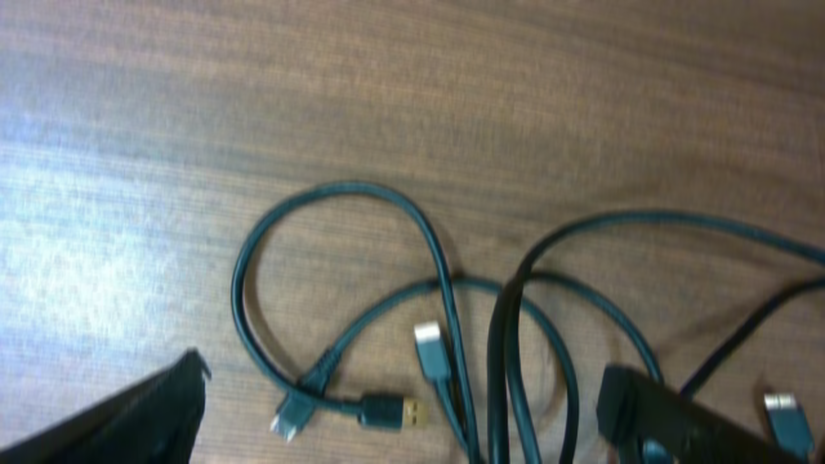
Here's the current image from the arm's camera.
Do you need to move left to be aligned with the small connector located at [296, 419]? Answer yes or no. Yes.
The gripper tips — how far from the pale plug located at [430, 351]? ~11.3 centimetres.
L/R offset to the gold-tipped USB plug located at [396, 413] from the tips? Left 0.6 centimetres.
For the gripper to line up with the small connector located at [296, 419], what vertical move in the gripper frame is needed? Down 8.9 centimetres.
